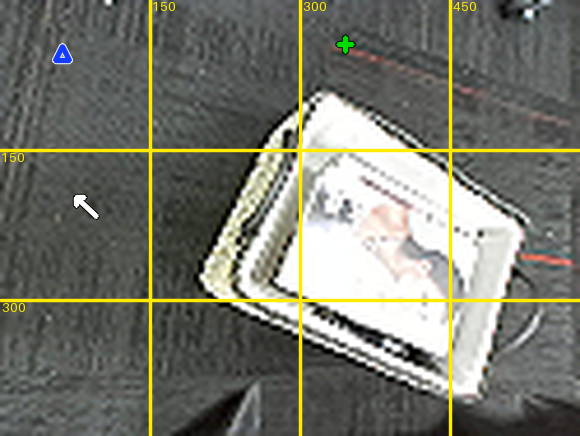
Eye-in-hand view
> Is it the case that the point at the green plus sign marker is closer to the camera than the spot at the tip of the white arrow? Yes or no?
No
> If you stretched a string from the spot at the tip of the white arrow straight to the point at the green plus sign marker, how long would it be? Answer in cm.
roughly 52.0 centimeters
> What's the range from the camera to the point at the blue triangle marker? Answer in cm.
It's 59.5 centimeters away.
